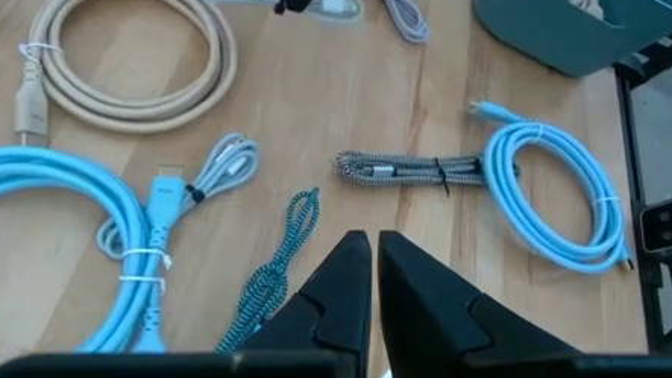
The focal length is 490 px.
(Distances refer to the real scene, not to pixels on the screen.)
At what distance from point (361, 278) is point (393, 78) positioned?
14.23 inches

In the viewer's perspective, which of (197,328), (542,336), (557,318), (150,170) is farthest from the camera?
(557,318)

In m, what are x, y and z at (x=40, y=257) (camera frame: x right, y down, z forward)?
(-0.167, 0.038, 0.274)

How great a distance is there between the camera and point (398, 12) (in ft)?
1.452

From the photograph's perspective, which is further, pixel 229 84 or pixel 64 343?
pixel 229 84

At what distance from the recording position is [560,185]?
0.440 meters

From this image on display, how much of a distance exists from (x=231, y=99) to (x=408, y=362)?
0.996 ft

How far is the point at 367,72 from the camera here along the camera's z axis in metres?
0.414

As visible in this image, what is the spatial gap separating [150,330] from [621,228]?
0.371 m

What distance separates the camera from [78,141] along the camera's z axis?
30.6 cm

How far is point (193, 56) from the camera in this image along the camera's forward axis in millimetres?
360

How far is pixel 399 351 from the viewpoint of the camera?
0.290 ft

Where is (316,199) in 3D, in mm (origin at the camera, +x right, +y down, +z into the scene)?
(-14, 7, 337)

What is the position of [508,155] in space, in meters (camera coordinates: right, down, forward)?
(0.138, -0.027, 0.395)

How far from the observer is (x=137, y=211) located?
0.274 meters

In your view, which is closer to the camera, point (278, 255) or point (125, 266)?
point (125, 266)

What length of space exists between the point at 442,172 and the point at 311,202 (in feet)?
0.367

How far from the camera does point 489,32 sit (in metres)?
0.492

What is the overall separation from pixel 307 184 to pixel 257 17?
0.151m

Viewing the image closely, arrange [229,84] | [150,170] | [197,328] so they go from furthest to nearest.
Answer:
1. [229,84]
2. [150,170]
3. [197,328]

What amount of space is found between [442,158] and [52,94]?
283mm

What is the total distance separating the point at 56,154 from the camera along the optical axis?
271 millimetres

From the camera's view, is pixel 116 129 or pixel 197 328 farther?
pixel 116 129
